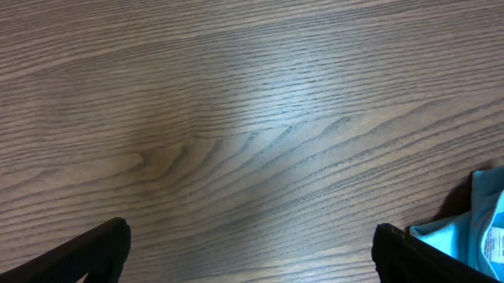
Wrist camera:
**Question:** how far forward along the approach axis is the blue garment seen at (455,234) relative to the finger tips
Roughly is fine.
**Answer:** Estimated 10 centimeters.

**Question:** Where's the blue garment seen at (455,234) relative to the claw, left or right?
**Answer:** Right for the blue garment seen at (455,234).

